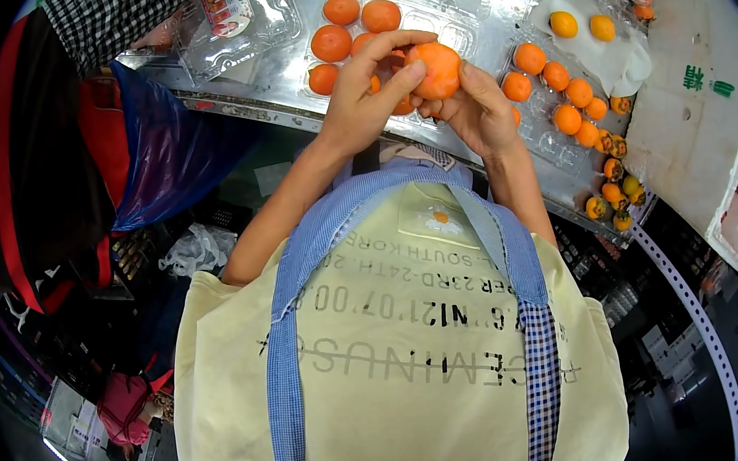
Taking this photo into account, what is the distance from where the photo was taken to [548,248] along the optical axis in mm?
225

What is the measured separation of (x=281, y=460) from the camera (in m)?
0.10

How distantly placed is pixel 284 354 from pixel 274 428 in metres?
0.04

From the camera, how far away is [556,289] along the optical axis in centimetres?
18.9

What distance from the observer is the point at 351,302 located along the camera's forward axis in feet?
0.50

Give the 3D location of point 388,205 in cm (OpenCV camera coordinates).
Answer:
(1.5, -2.0, 21.4)

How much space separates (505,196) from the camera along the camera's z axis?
0.932 ft

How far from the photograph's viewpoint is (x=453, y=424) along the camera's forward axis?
110mm

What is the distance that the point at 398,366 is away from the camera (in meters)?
0.13

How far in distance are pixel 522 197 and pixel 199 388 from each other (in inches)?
13.54

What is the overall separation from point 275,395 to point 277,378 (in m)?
0.01

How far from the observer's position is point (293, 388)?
0.13 metres

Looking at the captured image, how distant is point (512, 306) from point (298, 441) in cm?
15.1

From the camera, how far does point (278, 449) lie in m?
0.11

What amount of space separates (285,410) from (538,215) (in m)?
0.31

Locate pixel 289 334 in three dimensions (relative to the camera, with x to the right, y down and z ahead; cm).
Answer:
(-4.7, 6.1, 15.0)

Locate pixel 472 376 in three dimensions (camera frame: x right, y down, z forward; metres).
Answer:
(0.054, 0.077, 0.124)
